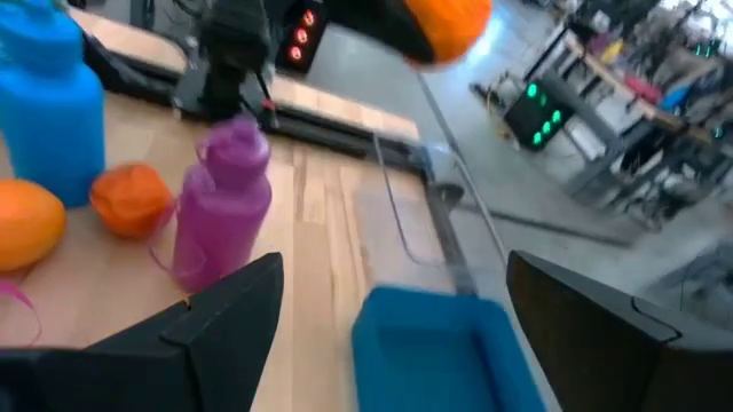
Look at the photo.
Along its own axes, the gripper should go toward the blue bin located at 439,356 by 7.8 cm right and 27.2 cm down.
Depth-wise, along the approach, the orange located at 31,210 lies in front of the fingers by 18.1 cm.
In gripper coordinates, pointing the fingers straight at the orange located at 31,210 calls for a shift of 28.1 cm left and 5.5 cm down.
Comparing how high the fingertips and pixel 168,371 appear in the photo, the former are higher.
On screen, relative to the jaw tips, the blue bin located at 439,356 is lower.
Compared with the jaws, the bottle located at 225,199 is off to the left.
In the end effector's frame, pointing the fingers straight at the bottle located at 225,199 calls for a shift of 12.0 cm left and 4.4 cm down.
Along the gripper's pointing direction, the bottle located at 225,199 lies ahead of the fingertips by 17.6 cm.
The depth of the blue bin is 44.3 cm.
